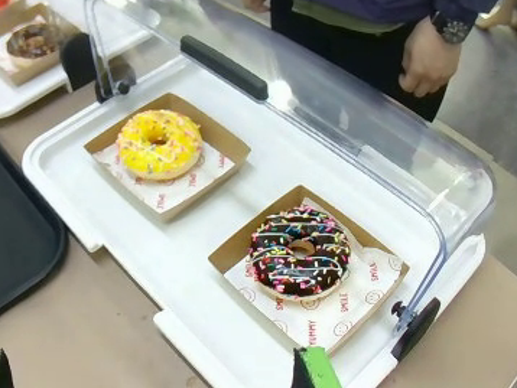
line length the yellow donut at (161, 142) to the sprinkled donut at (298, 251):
204 mm
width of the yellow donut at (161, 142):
91 mm
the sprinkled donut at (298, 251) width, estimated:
91 mm
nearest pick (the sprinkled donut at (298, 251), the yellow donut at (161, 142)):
the sprinkled donut
